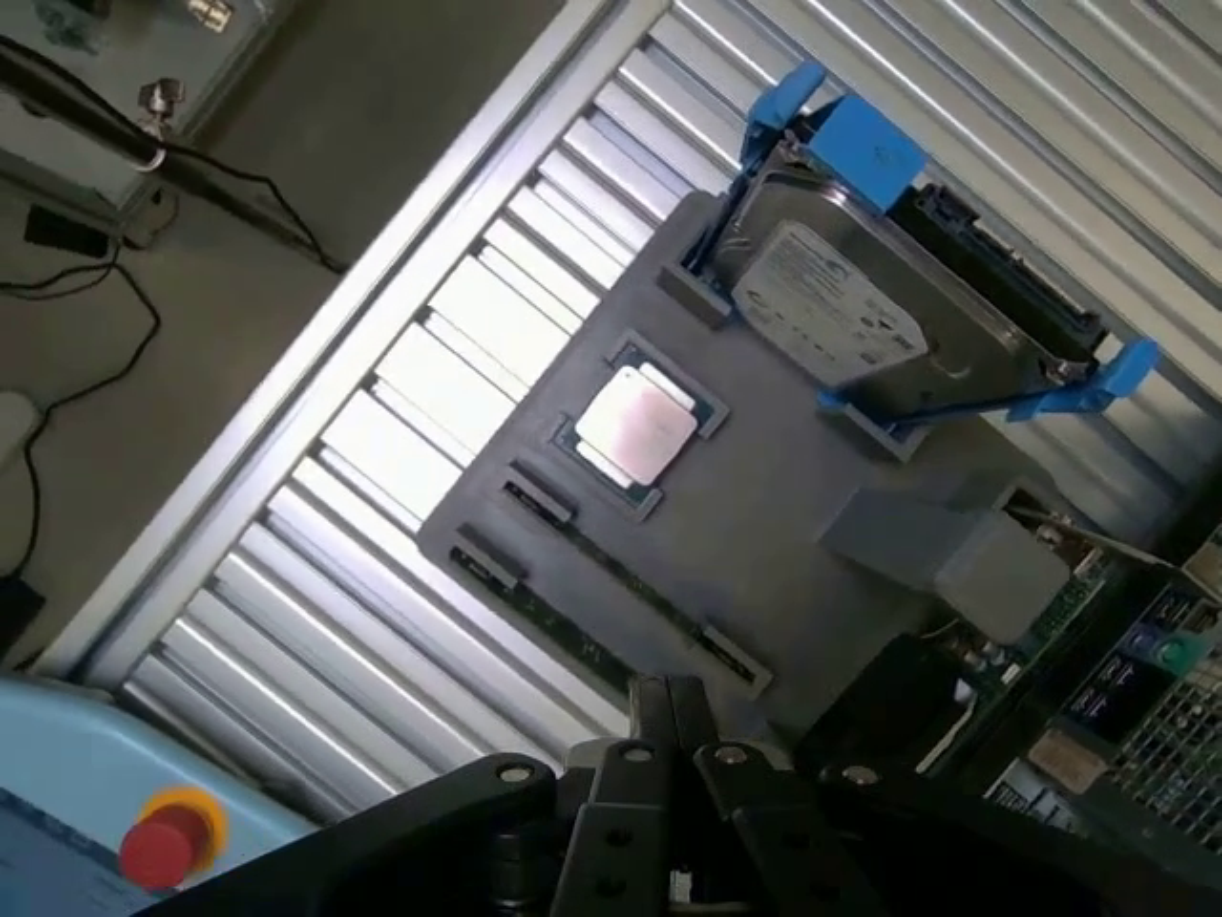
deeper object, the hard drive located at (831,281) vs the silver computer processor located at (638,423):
silver computer processor
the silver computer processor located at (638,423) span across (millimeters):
44
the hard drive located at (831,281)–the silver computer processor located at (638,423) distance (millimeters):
114
